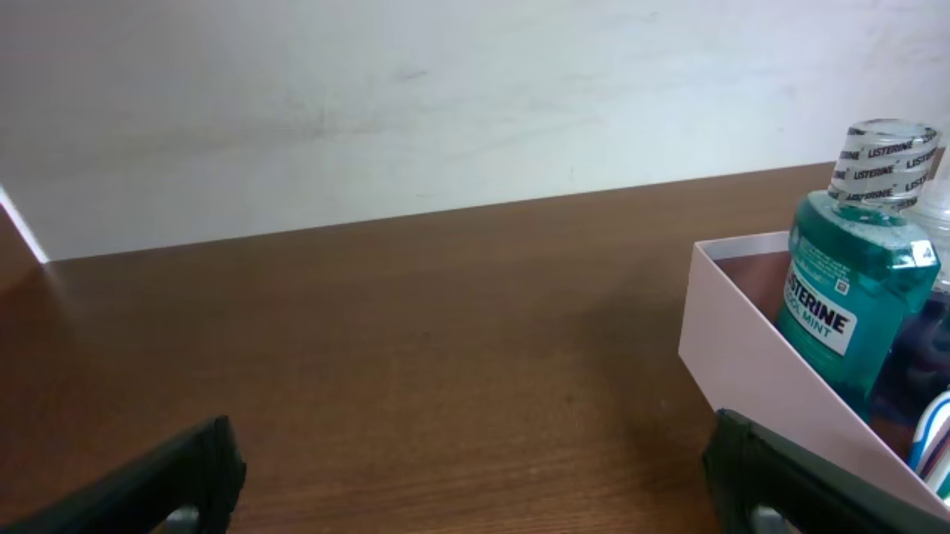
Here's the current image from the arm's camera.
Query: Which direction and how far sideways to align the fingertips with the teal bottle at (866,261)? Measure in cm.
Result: 17.4 cm to the right
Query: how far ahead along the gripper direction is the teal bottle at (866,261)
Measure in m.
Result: 0.122 m
